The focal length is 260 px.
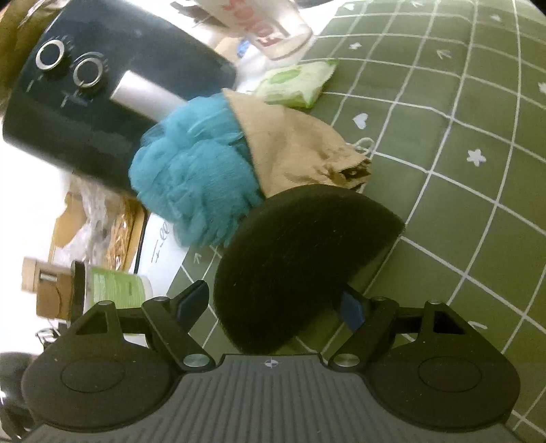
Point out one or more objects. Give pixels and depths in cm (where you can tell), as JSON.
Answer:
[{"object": "tan cloth pouch", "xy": [293, 150], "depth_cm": 18.8}, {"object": "teal mesh bath pouf", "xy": [195, 170]}, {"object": "black half-round sponge", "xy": [290, 259], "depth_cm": 11.9}, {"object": "green checked tablecloth", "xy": [461, 204], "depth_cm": 12.2}, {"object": "green wipes pack", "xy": [297, 82], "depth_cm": 21.8}]

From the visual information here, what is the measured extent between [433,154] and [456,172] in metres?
0.02

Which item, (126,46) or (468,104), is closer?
(468,104)

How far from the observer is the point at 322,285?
0.413 feet

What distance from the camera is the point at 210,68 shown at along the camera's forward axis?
0.925 ft

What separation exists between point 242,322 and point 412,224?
0.382ft

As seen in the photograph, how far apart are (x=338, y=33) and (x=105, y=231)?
52.6 cm

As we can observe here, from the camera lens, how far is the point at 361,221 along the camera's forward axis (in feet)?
0.38

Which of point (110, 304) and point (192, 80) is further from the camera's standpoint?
point (192, 80)

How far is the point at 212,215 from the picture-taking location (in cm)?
17.8

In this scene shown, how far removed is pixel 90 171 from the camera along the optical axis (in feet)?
0.83

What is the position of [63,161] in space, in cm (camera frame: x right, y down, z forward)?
(-25.2, -7.9, 22.4)

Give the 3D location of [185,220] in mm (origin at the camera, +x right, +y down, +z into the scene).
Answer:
(-63, -4, 181)

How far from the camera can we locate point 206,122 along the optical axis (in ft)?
0.60

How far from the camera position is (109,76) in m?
0.19

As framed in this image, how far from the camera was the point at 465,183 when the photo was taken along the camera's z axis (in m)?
0.12

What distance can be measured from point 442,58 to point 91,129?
35.0 centimetres

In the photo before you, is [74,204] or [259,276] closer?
[259,276]
